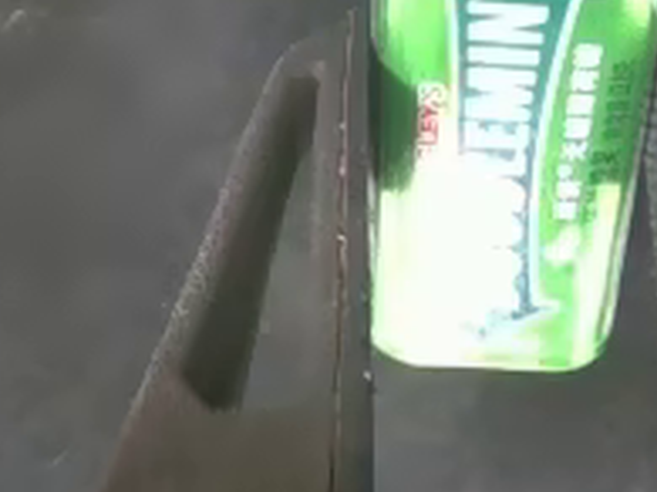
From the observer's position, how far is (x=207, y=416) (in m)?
0.085

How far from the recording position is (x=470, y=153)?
0.386 feet

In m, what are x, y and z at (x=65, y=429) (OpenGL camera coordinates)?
(-0.038, -0.026, -0.170)

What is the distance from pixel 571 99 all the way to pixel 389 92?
0.019 meters

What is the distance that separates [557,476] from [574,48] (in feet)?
0.246

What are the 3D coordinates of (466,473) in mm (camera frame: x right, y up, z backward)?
(21, -33, -163)

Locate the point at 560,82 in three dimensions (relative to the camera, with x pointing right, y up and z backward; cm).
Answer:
(2.4, 1.7, -11.2)

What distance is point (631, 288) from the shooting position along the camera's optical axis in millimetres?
141

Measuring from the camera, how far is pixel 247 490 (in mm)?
80

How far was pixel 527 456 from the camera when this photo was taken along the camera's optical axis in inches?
6.30

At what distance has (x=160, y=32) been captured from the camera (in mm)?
129

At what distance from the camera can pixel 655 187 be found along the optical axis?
120 mm

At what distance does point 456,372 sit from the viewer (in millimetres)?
152

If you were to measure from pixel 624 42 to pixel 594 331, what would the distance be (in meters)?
0.038

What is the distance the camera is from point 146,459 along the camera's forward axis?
82 millimetres

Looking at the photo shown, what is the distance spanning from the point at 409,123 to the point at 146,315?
5.4 cm
